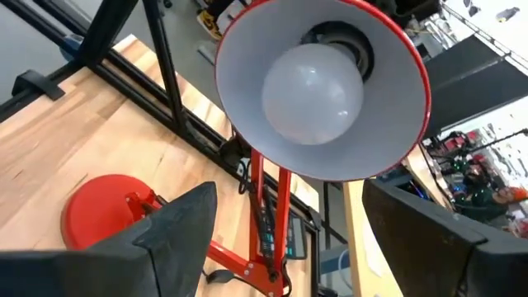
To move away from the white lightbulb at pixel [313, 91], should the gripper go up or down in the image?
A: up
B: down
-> B: down
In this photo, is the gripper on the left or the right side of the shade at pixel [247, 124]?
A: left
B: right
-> B: right
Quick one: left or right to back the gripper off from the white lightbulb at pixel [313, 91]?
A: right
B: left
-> B: left
